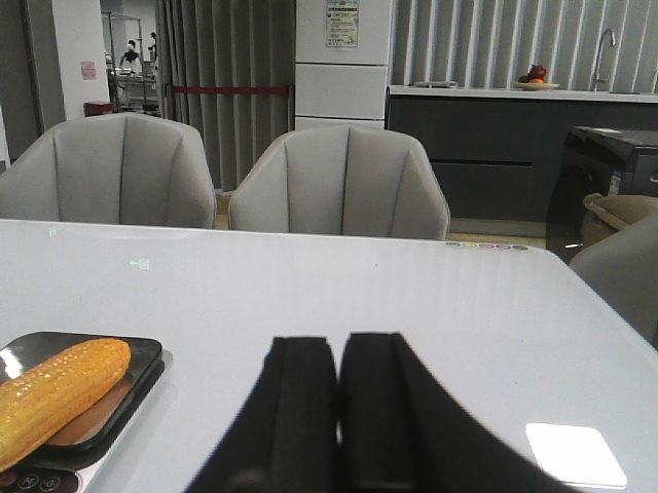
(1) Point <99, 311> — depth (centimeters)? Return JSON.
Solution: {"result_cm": 60.4}
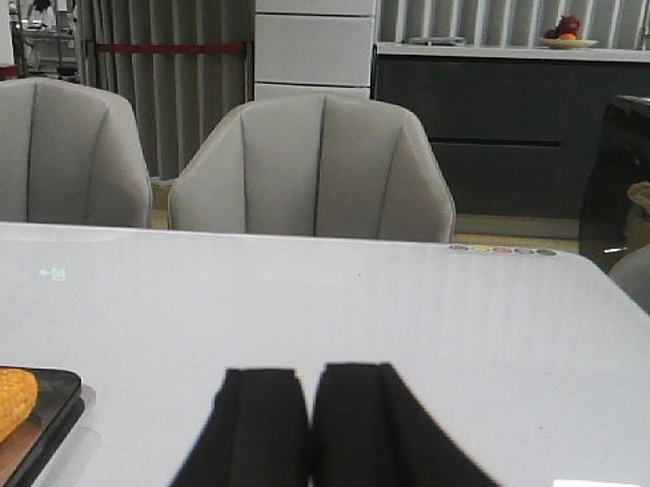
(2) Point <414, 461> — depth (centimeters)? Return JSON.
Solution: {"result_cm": 8.5}
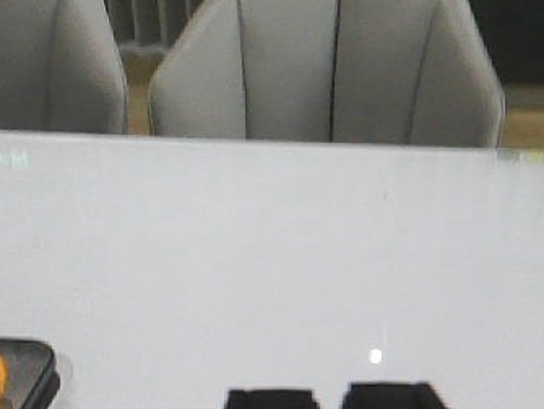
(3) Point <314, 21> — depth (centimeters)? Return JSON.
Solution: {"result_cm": 117.1}
